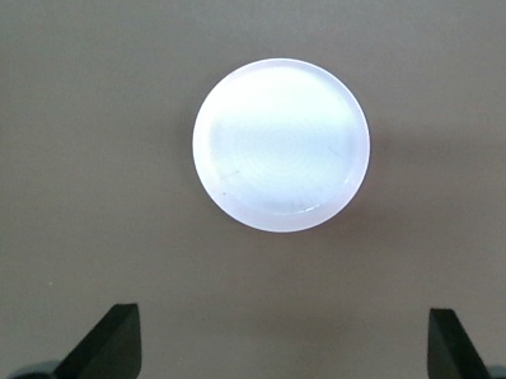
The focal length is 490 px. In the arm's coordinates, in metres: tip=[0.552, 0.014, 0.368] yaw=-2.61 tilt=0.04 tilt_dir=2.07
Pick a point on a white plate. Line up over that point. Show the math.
White plate: at (280, 129)
Going straight down, the gripper lands at: (307, 144)
Error right in the image: about -0.029 m
Error up in the image: about 0.017 m
Image right, in the arm's axes = (cos(yaw), sin(yaw)) = (cos(-2.61), sin(-2.61)) = (-0.862, -0.507)
Image up, in the arm's axes = (-sin(yaw), cos(yaw)) = (0.507, -0.862)
Move = error right * image right + error up * image up = -0.029 * (-0.862, -0.507) + 0.017 * (0.507, -0.862) = (0.034, 0.000) m
Target = tip + move = (0.552, 0.014) + (0.034, 0.000) = (0.586, 0.014) m
Distance to move = sqrt(0.034^2 + 0.000^2) = 0.034 m
Lined up already (within 0.02 m)? 0.034 >= 0.02, so no
